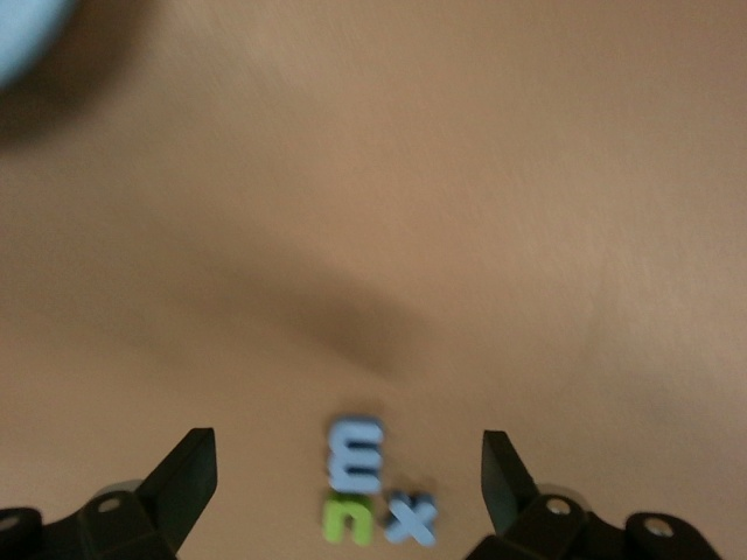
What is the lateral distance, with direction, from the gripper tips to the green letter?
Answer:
0.3 in left
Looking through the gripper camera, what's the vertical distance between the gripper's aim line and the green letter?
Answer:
1.9 in down
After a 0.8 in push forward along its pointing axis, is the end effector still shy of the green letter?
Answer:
yes
